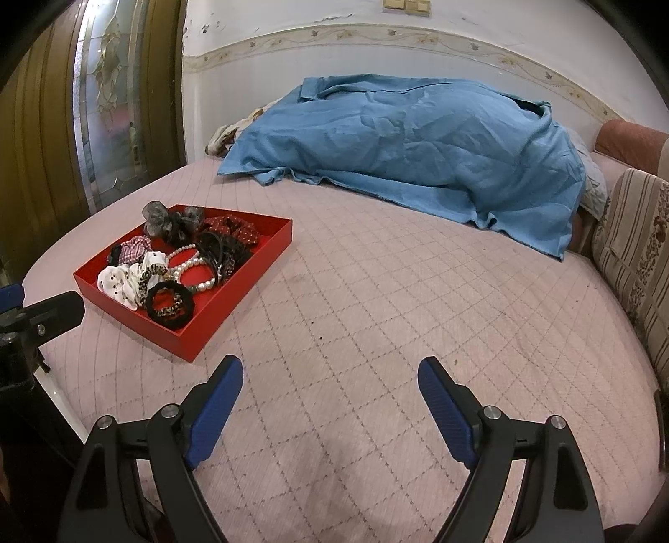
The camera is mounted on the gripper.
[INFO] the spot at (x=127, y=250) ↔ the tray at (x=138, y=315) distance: 13.2 cm.
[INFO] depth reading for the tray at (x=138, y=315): 17.9 cm.
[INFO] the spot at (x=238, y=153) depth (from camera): 63.8 cm.
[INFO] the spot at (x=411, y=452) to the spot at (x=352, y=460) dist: 4.3 cm.
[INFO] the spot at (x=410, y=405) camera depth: 18.0 cm.
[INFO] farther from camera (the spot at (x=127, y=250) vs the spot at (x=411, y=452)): The spot at (x=127, y=250).
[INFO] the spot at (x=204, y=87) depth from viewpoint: 86.9 cm.
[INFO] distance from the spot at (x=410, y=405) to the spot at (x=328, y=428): 6.7 cm.
